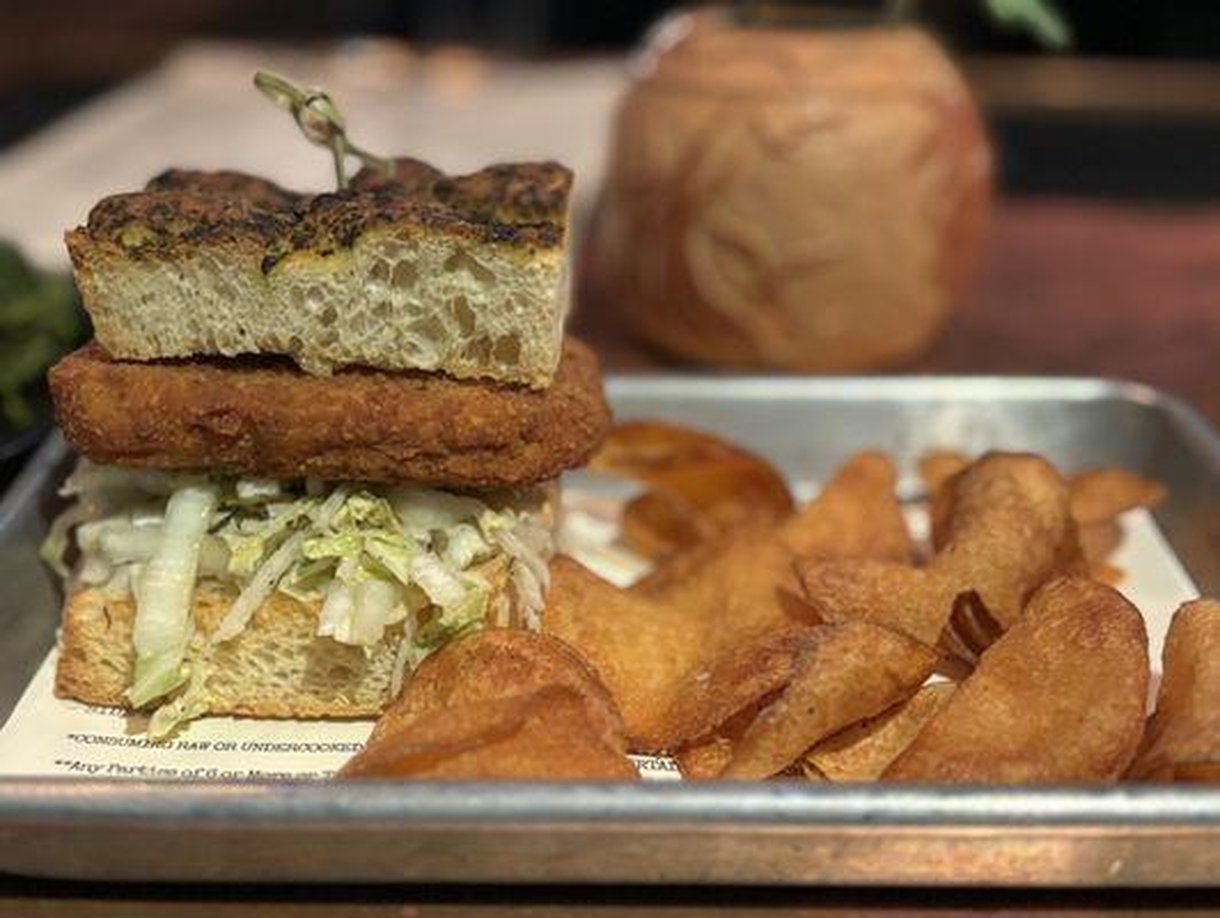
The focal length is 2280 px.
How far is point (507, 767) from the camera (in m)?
0.43
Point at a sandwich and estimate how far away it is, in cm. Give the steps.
Position in the image: (313, 434)
Edges: (92, 701), (533, 164)
Size in the image = sqrt((533 - 92)**2 + (701 - 164)**2) = 695 px
True size ~ 15.0 cm
Distance from the camera = focal length * true size / size in the image = 2280 * 15.0 / 695 = 49.2 cm
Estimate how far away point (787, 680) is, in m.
0.46
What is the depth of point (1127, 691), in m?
0.45
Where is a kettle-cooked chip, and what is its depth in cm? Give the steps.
Position in the image: (498, 742)
Edges: (345, 765), (620, 749)
Size in the image = sqrt((620 - 345)**2 + (765 - 749)**2) = 275 px
True size ~ 5.3 cm
Distance from the camera = focal length * true size / size in the image = 2280 * 5.3 / 275 = 43.9 cm
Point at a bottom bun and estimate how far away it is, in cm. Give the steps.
Position in the image: (235, 664)
Edges: (60, 646), (501, 604)
Size in the image = sqrt((501 - 60)**2 + (646 - 604)**2) = 443 px
True size ~ 9.6 cm
Distance from the camera = focal length * true size / size in the image = 2280 * 9.6 / 443 = 49.4 cm
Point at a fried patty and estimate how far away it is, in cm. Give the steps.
Position in the image: (329, 421)
Edges: (58, 407), (604, 430)
Size in the image = sqrt((604 - 58)**2 + (430 - 407)**2) = 546 px
True size ~ 11.7 cm
Distance from the camera = focal length * true size / size in the image = 2280 * 11.7 / 546 = 48.9 cm
